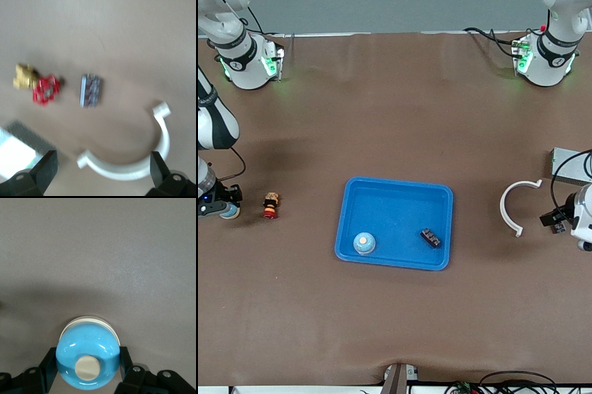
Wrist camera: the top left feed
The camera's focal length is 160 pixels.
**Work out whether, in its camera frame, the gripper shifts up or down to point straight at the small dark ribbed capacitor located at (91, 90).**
up

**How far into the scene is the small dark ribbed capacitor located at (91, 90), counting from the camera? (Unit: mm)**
259

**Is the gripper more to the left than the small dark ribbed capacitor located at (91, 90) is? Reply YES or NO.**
NO

